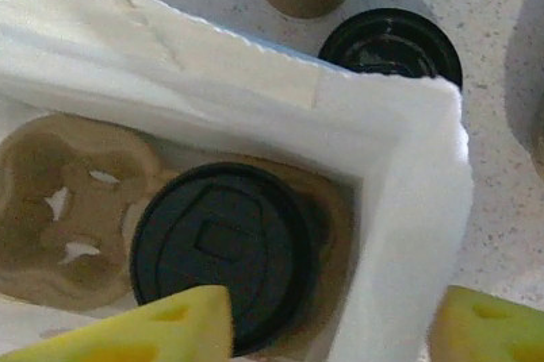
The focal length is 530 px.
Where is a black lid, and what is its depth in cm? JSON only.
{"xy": [226, 224], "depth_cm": 23.4}
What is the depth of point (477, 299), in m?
0.083
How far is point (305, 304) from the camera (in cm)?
23.8
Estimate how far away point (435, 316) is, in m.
0.085
